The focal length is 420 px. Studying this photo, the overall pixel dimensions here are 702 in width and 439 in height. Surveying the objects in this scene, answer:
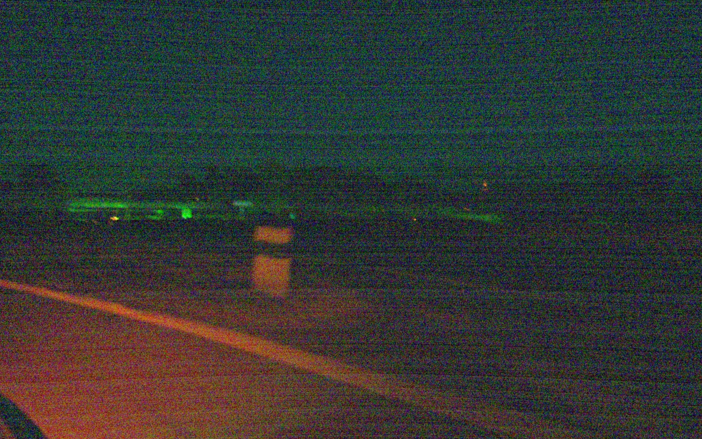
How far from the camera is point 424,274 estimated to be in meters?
9.16

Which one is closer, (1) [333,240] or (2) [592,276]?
(2) [592,276]

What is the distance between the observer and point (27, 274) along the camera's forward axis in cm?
969

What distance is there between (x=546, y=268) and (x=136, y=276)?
955 centimetres

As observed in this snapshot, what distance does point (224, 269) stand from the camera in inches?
377

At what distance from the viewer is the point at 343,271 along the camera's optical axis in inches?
392

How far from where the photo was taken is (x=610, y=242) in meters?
14.1

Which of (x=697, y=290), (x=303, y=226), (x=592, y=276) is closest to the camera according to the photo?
(x=697, y=290)

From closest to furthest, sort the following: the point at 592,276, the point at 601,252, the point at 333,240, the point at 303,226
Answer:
the point at 592,276
the point at 601,252
the point at 333,240
the point at 303,226

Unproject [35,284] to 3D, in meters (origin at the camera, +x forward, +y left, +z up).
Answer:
(8.67, 6.44, -1.28)

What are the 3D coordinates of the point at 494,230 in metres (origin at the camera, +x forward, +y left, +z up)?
(17.30, -5.92, -0.43)

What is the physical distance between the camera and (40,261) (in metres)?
13.3

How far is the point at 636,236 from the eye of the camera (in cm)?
1297

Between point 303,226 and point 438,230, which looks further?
point 303,226

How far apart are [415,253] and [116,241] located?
19165mm

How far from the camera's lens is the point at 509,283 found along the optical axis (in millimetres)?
7889

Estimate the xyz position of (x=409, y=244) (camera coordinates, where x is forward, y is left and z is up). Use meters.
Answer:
(18.40, -2.56, -1.03)

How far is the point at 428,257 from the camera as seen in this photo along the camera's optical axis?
1280 centimetres

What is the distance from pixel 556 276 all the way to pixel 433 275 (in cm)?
250

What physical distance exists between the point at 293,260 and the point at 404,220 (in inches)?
425

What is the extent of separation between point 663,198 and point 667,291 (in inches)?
3563

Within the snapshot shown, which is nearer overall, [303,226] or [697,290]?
[697,290]

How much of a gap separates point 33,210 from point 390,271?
91738 mm
